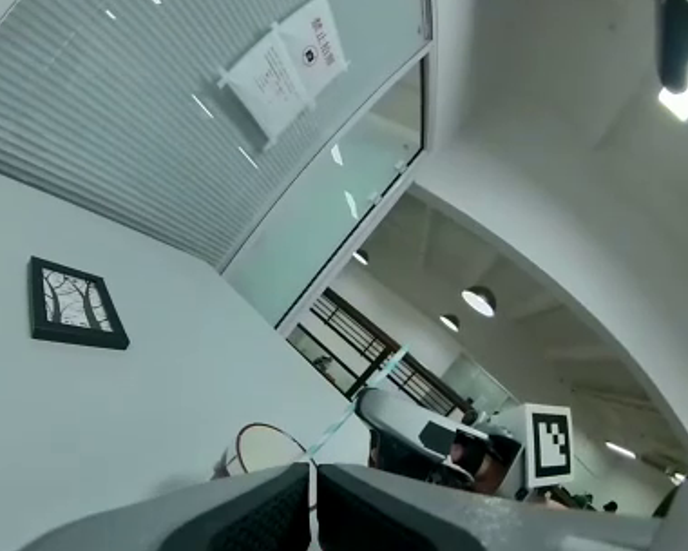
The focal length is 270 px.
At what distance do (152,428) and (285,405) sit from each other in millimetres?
273

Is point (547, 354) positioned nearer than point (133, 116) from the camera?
No

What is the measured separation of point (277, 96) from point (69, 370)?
99.8 centimetres

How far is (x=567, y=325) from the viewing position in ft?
14.051

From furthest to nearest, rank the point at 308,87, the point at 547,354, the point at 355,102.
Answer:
the point at 547,354 > the point at 355,102 > the point at 308,87

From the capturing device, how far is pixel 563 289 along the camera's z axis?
5.987 ft

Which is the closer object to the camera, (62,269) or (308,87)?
(62,269)

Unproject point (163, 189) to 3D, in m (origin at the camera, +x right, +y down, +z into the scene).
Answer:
(-0.551, -0.292, 0.756)

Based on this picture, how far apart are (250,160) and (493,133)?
2.383m

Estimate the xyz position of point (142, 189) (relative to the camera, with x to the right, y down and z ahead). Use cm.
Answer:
(-58.7, -28.3, 69.4)

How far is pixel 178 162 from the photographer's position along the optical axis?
74.9 centimetres

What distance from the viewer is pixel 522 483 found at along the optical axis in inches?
5.88

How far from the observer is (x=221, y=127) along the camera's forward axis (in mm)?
803

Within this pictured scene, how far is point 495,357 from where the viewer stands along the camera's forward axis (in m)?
5.445

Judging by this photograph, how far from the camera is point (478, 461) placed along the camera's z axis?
174 mm

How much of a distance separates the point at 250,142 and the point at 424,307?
16.603 ft

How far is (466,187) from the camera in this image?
87.64 inches

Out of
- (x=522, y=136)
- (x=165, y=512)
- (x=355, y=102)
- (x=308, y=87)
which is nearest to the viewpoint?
(x=165, y=512)

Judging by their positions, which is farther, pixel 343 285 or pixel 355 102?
pixel 343 285

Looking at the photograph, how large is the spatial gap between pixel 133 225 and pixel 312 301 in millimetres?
1531

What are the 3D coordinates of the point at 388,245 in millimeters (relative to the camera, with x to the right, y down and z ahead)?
(923, -633, 5787)

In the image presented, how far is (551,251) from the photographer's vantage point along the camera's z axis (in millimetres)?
1923

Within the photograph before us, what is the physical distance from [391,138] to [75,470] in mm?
2100
